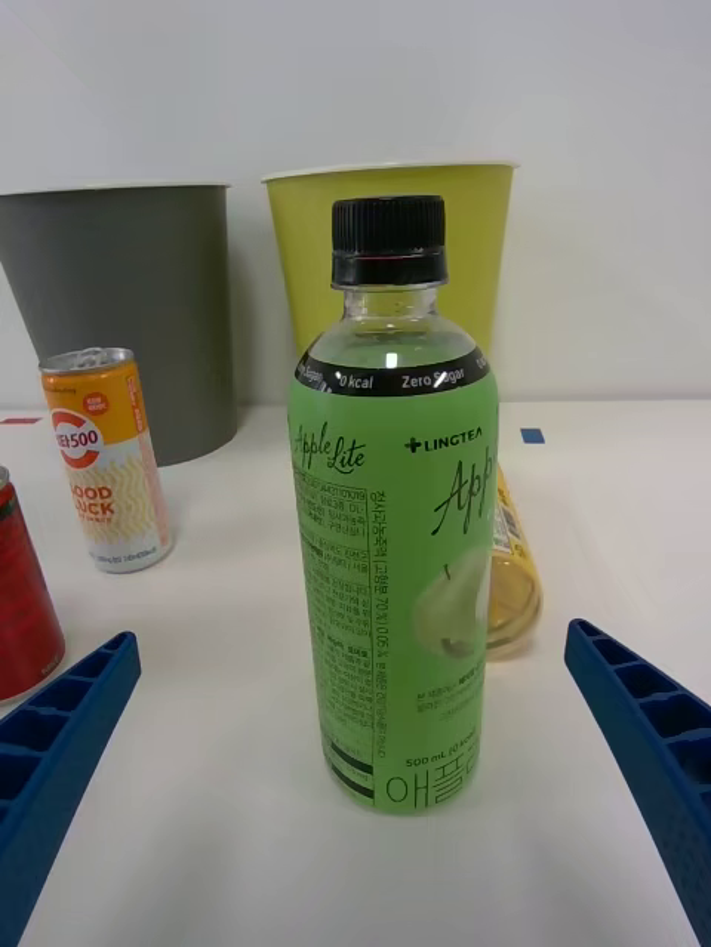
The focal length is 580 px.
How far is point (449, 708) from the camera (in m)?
0.192
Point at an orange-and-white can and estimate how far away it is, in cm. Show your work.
Pixel: (99, 422)
Edges: (84, 349), (130, 571)
Span in pixels = √((130 - 84)² + (571 - 349)²) = 227 px
Real span ≈ 13.9 cm
Distance = focal length × real span / span in pixels = 580 × 13.9 / 227 = 35.5 cm
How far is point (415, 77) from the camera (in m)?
0.508
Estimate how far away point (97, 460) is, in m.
0.332
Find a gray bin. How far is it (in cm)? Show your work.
Pixel: (156, 274)
Edges: (28, 332), (229, 321)
Span in pixels = √((229 - 28)² + (332 - 321)²) = 201 px
Real span ≈ 16.7 cm
Distance = focal length × real span / span in pixels = 580 × 16.7 / 201 = 48.2 cm
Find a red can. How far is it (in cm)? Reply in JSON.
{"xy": [30, 637], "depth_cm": 27.3}
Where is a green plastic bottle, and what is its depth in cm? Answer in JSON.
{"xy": [393, 432], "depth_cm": 14.9}
